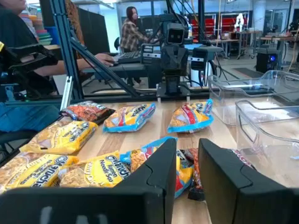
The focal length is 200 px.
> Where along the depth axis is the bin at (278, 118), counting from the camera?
Around 54.1 cm.
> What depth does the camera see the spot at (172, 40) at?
Around 57.9 cm.
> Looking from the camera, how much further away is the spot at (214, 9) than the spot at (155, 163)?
Around 443.4 cm.
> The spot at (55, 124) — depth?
Around 55.5 cm.
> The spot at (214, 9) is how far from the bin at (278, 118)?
Around 475.5 cm.
